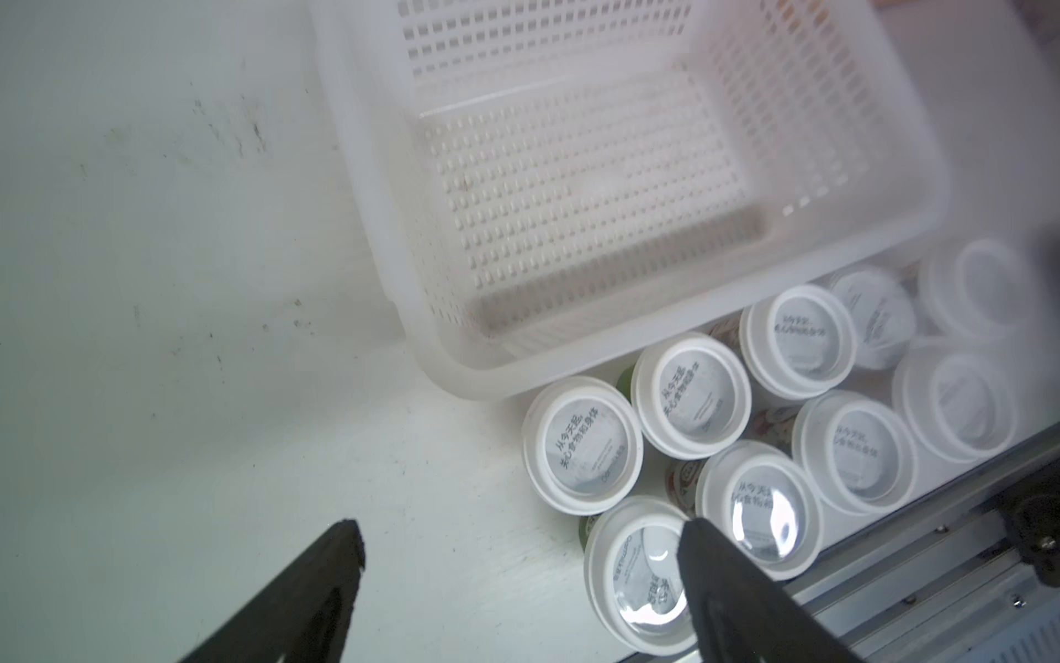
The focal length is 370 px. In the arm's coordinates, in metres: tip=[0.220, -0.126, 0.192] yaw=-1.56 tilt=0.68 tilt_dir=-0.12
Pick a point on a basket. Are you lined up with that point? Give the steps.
Basket: pixel (517, 368)
Where the gripper would land if lowered vertically: (496, 452)
Offset right in the image: about 0.006 m
Offset up in the image: about 0.048 m
Image right, in the arm's axes = (cos(yaw), sin(yaw)) = (cos(-1.56), sin(-1.56)) = (0.011, -1.000)
Image up, in the arm's axes = (-sin(yaw), cos(yaw)) = (1.000, 0.011)
Move = offset right * image right + offset up * image up = 0.006 * (0.011, -1.000) + 0.048 * (1.000, 0.011) = (0.048, -0.005) m
Target = tip + move = (0.220, -0.126) + (0.048, -0.005) = (0.268, -0.131) m
Distance to move = sqrt(0.048^2 + (-0.005)^2) = 0.048 m
Lined up (within 0.02 m)? 0.048 >= 0.02, so no
